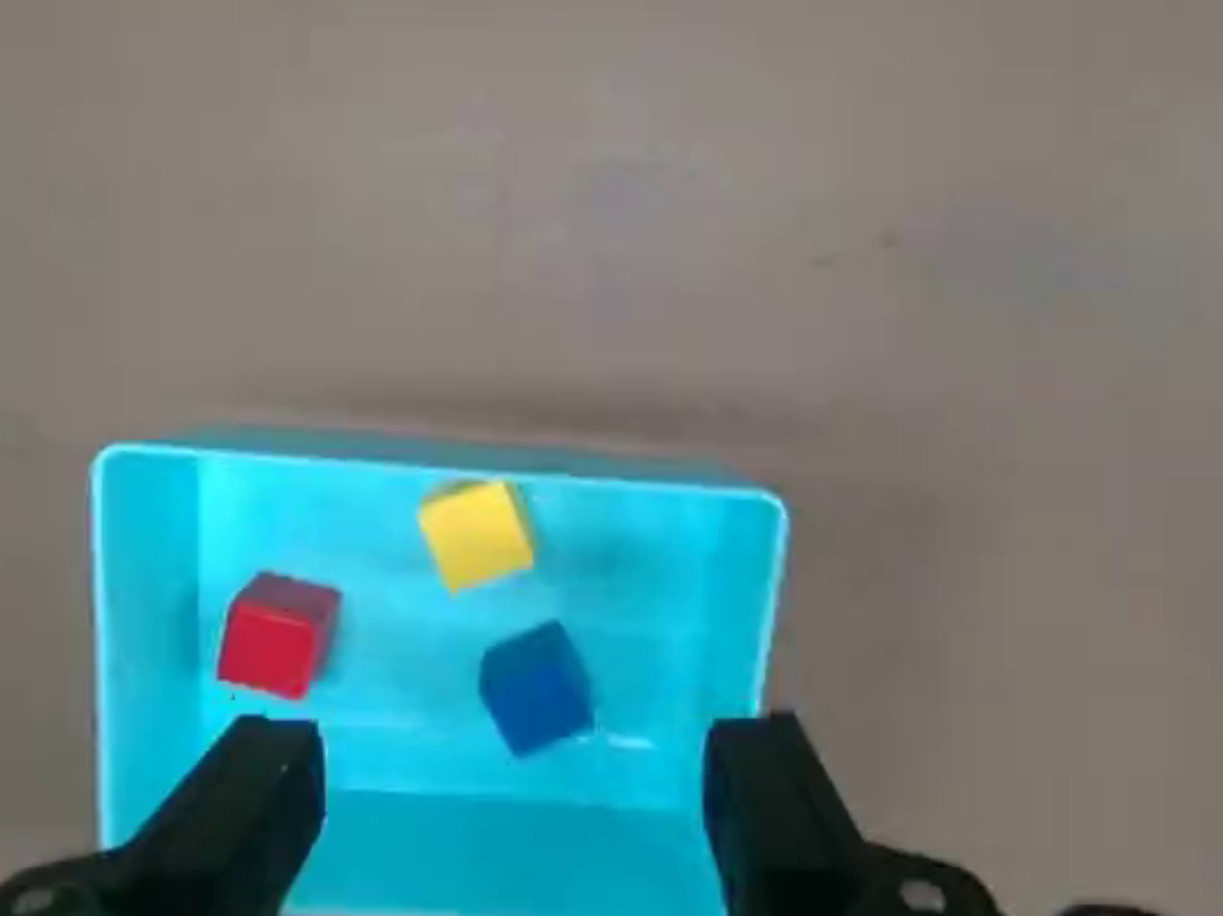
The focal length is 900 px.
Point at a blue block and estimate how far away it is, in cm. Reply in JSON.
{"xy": [535, 684], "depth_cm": 48.3}
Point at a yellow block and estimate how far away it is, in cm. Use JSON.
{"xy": [473, 526], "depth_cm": 46.4}
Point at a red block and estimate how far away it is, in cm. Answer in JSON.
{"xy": [282, 619], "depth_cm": 47.6}
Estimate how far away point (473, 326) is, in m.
0.50
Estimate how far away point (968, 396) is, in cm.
51.2
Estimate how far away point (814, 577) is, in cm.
53.2
